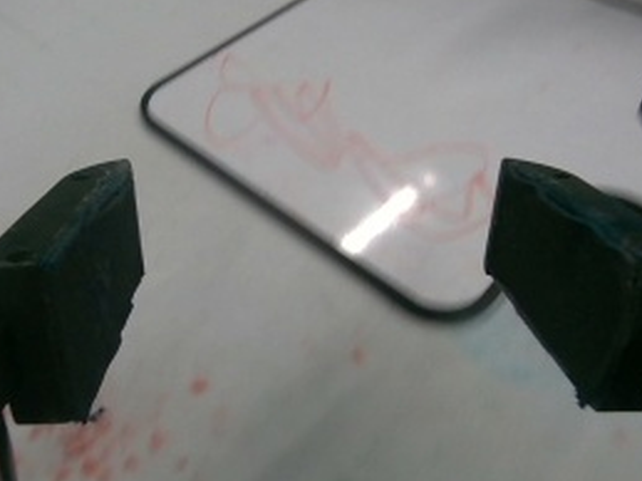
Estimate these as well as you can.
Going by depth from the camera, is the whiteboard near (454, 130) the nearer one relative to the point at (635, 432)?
nope

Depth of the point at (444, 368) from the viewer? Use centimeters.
Approximately 15.4 centimeters.

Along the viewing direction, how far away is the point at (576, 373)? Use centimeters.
Roughly 9.0 centimeters from the viewpoint.

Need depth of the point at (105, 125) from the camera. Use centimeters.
21.4 centimeters from the camera.

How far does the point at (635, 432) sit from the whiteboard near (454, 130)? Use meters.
It comes to 0.116 meters.

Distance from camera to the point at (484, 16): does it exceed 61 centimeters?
nope

